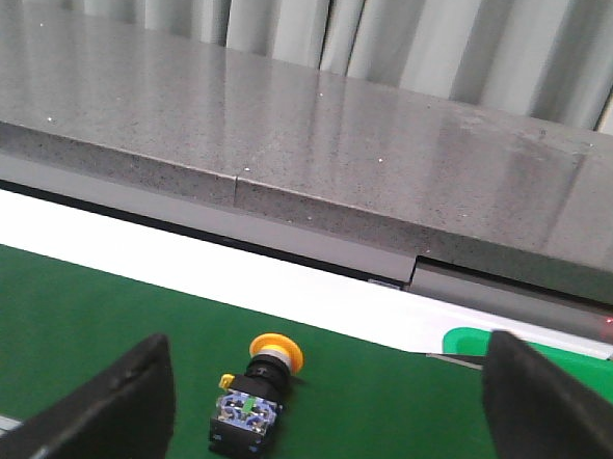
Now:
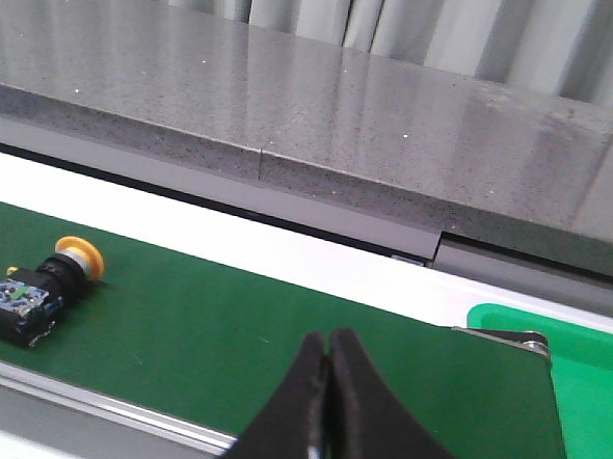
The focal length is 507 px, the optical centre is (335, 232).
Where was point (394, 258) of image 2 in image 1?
[371, 282]
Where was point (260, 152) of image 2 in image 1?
[235, 179]
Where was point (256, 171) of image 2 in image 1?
[231, 198]
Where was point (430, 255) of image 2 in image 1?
[406, 279]
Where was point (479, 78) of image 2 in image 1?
[453, 100]
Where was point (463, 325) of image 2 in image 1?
[438, 350]
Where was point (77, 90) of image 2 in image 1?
[50, 119]
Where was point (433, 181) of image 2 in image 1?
[408, 205]
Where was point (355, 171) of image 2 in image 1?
[331, 197]
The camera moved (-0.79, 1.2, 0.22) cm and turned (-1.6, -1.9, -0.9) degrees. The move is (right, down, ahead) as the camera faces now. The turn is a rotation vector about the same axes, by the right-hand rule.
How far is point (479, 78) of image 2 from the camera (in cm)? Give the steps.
Same point in image 1: (453, 100)
Lens distortion: small
Without the rotation = (453, 100) rotated by (1.6, 1.9, 0.9) degrees = (474, 86)
Disparity in y = 86 - 78 = 8 px, too small to triangulate
Depth ~ 93.9 cm
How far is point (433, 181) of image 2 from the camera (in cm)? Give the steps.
Same point in image 1: (408, 205)
Lens distortion: small
Without the rotation = (408, 205) rotated by (1.6, 1.9, 0.9) degrees = (426, 192)
Disparity in y = 192 - 181 = 11 px
Pixels from centre = 192 - 232 = -40 px
Depth = (focal length * move down - pixels from centre * move ahead) / disparity = (507 * 1.2 - (-40) * 0.22) / 11 = (608.4 - (-8.8)) / 11 = 617.2 / 11 = 56.1 cm
